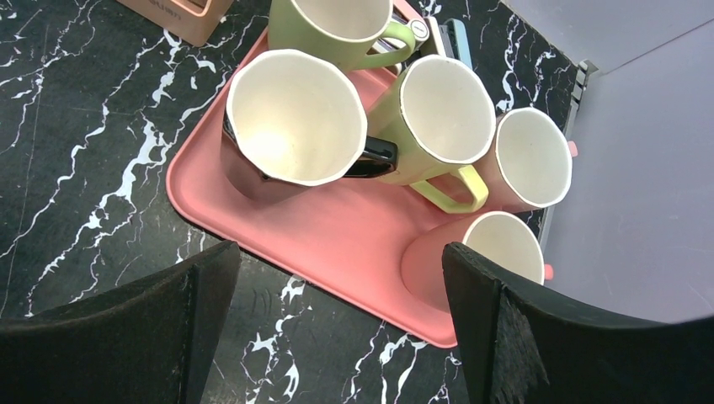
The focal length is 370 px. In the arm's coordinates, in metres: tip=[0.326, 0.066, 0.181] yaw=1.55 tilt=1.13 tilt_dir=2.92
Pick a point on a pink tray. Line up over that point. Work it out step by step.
Pink tray: at (278, 227)
Spot straight below the gripper: (268, 268)
Offset right in the image ≈ 0.006 m
Offset up in the image ≈ 0.034 m
Image right, in the arm's axes = (cos(yaw), sin(yaw)) = (cos(1.55), sin(1.55)) = (0.021, 1.000)
Image up, in the arm's axes = (-sin(yaw), cos(yaw)) = (-1.000, 0.021)
Move = offset right × image right + offset up × image up = 0.006 × (0.021, 1.000) + 0.034 × (-1.000, 0.021) = (-0.034, 0.007) m
Target = tip + move = (0.326, 0.066) + (-0.034, 0.007) = (0.292, 0.073) m
Length of the move = √((-0.034)² + 0.007²) = 0.035 m
Lined up before moving (within 0.02 m)? 0.035 ≥ 0.02, so no
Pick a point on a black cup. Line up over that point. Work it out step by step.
Black cup: at (291, 126)
Spot straight below the gripper: (268, 268)
Offset right in the image ≈ 0.005 m
Offset up in the image ≈ 0.106 m
Image right, in the arm's axes = (cos(yaw), sin(yaw)) = (cos(1.55), sin(1.55)) = (0.021, 1.000)
Image up, in the arm's axes = (-sin(yaw), cos(yaw)) = (-1.000, 0.021)
Move = offset right × image right + offset up × image up = 0.005 × (0.021, 1.000) + 0.106 × (-1.000, 0.021) = (-0.106, 0.007) m
Target = tip + move = (0.326, 0.066) + (-0.106, 0.007) = (0.220, 0.073) m
Length of the move = √((-0.106)² + 0.007²) = 0.106 m
Lined up before moving (within 0.02 m)? 0.106 ≥ 0.02, so no
